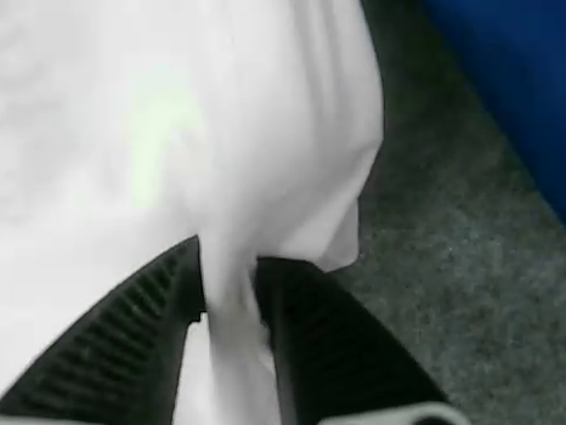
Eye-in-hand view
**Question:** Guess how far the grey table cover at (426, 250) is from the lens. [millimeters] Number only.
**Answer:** 134

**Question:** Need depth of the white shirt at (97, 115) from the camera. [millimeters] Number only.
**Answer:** 132

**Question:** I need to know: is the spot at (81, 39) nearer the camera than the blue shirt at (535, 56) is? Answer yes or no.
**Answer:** no

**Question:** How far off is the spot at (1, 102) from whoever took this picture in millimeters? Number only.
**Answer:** 134

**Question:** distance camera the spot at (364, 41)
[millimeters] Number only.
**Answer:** 119

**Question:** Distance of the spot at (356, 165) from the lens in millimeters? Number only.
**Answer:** 127

